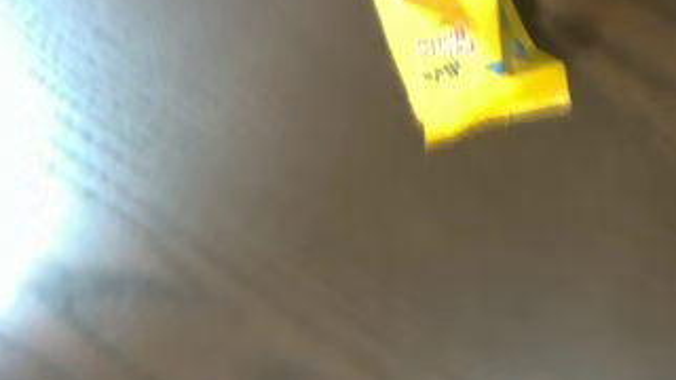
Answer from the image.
Please tell me the depth of the surface at (x=146, y=110) as seen from the camera. No need to be exact. -> 272 millimeters.
Tell me which of the surface at (x=400, y=233) and the surface at (x=3, y=7) sits nearer to the lens. -> The surface at (x=3, y=7).
I need to know: is the surface at (x=385, y=368) over 400 millimeters from the camera? Reply YES or NO. -> NO.
Please determine how far apart the surface at (x=91, y=210) and the surface at (x=400, y=233) are. No need to be exact. -> 126 millimeters.
What's the depth of the surface at (x=91, y=210) in this frame? No need to be exact. -> 287 millimeters.
Let me know the depth of the surface at (x=24, y=127). No need to be exact. -> 273 millimeters.
depth of the surface at (x=284, y=288)
No need to be exact. -> 305 millimeters.
